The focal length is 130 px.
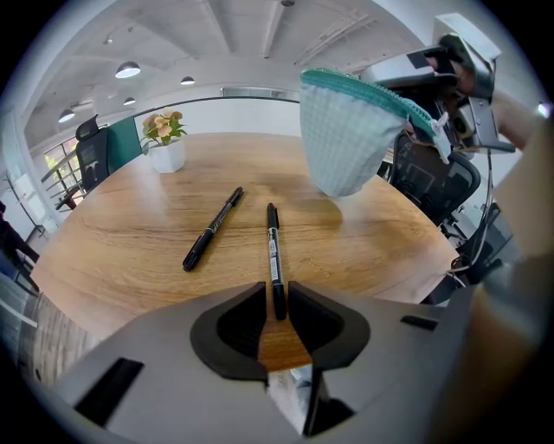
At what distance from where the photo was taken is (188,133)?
691mm

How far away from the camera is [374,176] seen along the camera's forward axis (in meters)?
0.40

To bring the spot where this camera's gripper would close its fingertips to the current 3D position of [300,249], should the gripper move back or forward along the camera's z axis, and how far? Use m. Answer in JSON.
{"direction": "forward", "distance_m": 0.036}

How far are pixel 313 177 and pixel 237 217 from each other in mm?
144

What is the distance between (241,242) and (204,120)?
3.058ft

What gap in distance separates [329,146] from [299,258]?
0.473 feet

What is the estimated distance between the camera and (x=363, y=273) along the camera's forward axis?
128 mm

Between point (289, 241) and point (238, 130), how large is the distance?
891 millimetres

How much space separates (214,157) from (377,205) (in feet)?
1.46

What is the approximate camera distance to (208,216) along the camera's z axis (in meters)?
0.17

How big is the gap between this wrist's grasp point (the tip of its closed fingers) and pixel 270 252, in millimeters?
32

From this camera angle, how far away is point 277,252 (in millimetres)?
132

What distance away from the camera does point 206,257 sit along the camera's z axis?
124 mm

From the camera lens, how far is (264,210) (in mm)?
190

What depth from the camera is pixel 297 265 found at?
0.13 meters

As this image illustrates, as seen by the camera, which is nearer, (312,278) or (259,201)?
(312,278)

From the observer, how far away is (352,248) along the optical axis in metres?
0.15

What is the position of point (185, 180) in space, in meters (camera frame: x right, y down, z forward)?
(-0.187, -0.079, 0.235)

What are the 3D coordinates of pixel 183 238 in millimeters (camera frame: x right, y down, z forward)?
(-110, 24, 136)

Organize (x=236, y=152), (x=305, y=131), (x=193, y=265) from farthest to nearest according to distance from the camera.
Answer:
1. (x=236, y=152)
2. (x=305, y=131)
3. (x=193, y=265)

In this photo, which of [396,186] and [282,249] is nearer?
[282,249]

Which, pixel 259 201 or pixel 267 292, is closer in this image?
pixel 267 292

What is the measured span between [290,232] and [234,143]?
0.50m

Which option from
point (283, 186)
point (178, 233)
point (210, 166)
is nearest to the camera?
point (178, 233)

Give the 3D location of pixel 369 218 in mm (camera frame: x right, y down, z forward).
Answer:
(167, 0, 205)

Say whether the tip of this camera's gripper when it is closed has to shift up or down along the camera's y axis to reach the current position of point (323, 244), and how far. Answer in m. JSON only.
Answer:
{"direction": "up", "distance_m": 0.022}

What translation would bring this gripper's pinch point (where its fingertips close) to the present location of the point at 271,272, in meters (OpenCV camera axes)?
(-0.012, -0.002, 0.009)
